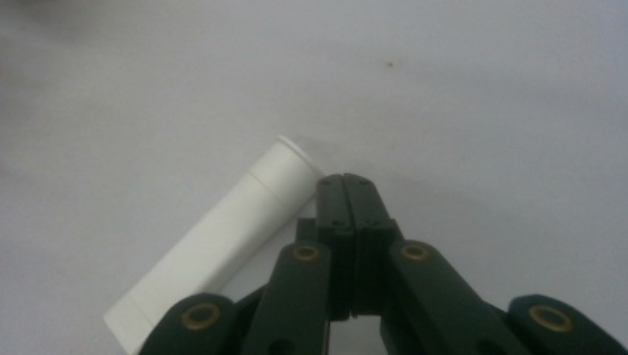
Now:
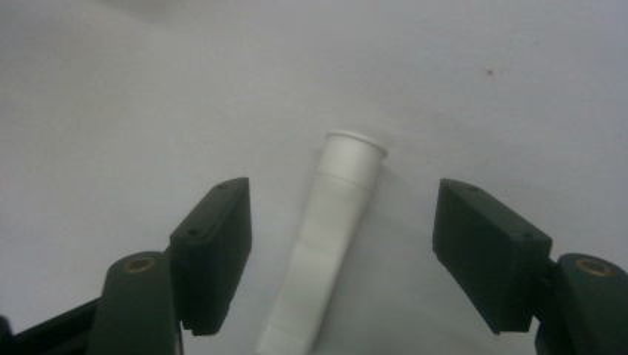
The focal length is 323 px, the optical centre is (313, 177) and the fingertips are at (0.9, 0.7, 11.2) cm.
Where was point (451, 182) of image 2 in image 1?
[349, 176]
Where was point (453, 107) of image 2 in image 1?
[359, 98]
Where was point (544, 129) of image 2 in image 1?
[445, 111]
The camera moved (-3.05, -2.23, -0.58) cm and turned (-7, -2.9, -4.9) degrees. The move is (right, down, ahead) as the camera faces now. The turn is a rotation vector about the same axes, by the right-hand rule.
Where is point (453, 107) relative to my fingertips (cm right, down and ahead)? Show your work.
Match in image 1: (359, 98)
Lens distortion: small
Corrected for the turn = (359, 98) rotated by (7, 2.9, 4.9) degrees = (387, 59)
Shift in x = 387 - 453 = -66 px
Pixels from centre = 387 - 313 = 74 px
Depth = (focal length * move right - pixels from centre * move ahead) / shift = (323 * (-3.05) - 74 * (-0.58)) / (-66) = (-985.15 - (-42.92)) / (-66) = -942.23 / (-66) = 14.3 cm
Right of the camera = (x - centre x) * depth / focal length = (453 - 313) * 14.3 / 323 = 6.2 cm
Down from the camera = (y - centre y) * depth / focal length = (107 - 177) * 14.3 / 323 = -3.1 cm
Offset = (right, down, depth) - fingertips = (6.2, -3.1, 14.3) - (0.9, 0.7, 11.2) = (5.3, -3.8, 3.1) cm
Would closing now pinch that exact spot? no
